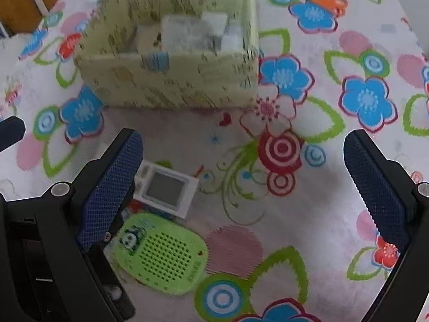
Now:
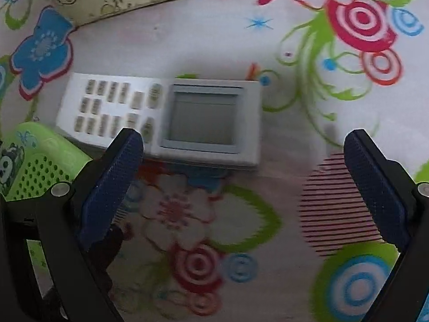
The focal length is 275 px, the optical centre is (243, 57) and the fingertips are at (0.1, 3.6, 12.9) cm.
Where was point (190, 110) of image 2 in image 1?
[160, 183]
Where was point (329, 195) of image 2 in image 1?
[220, 244]
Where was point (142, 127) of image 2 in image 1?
[136, 184]
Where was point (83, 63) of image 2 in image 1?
[109, 134]
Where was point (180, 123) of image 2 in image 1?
[154, 188]
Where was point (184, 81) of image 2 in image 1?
[161, 168]
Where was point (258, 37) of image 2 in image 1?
[211, 148]
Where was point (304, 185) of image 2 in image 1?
[208, 235]
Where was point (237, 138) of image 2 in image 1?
[178, 204]
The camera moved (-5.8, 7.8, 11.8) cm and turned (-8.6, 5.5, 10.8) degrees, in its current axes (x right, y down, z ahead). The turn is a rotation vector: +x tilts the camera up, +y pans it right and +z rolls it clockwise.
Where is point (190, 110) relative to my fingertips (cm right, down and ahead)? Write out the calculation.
Same point in image 1: (160, 183)
Lens distortion: too large to triangulate
Depth ≈ 13.7 cm
Right of the camera = (x - centre x) × depth / focal length = (190 - 243) × 13.7 / 275 = -2.6 cm
Down from the camera = (y - centre y) × depth / focal length = (110 - 57) × 13.7 / 275 = 2.6 cm
From the fingertips = (right, down, depth) - fingertips = (-2.6, 2.6, 13.7) - (0.1, 3.6, 12.9) = (-2.7, -1.0, 0.8) cm
If I closed now, would that point be between the fingertips? maybe
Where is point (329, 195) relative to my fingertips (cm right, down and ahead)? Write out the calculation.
Same point in image 1: (220, 244)
Lens distortion: too large to triangulate
Depth ≈ 12.5 cm
Right of the camera ≈ 4.5 cm
Down from the camera ≈ 7.2 cm
From the fingertips = (right, down, depth) - fingertips = (4.5, 7.2, 12.5) - (0.1, 3.6, 12.9) = (4.4, 3.6, -0.4) cm
If I closed now, would that point be between the fingertips? no
